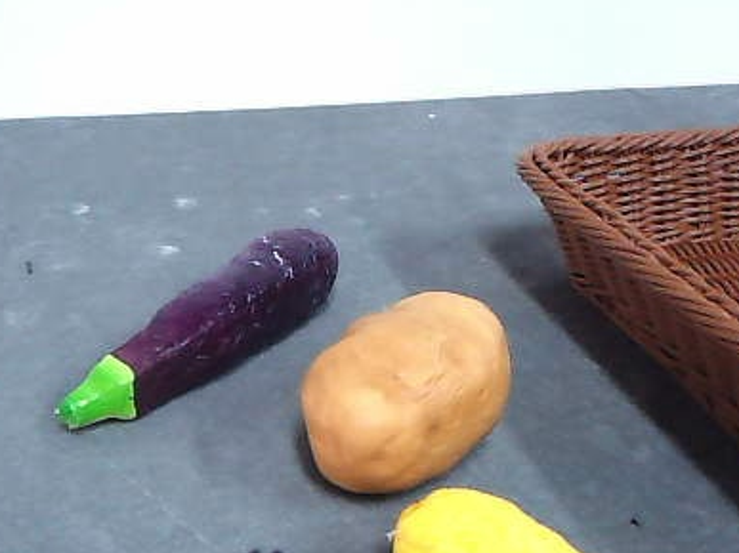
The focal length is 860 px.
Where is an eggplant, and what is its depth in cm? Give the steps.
Location: (211, 321)
Edge pixels: (172, 298), (225, 371)
Size in the image = √((225 − 172)² + (371 − 298)²) = 90 px
Actual size ≈ 3.9 cm
Depth = focal length × actual size ÷ size in the image = 860 × 3.9 ÷ 90 = 37.3 cm
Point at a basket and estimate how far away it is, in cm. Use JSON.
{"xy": [726, 262], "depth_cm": 45.9}
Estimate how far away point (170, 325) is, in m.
0.361
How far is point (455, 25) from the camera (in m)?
0.711
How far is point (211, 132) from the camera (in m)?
0.666
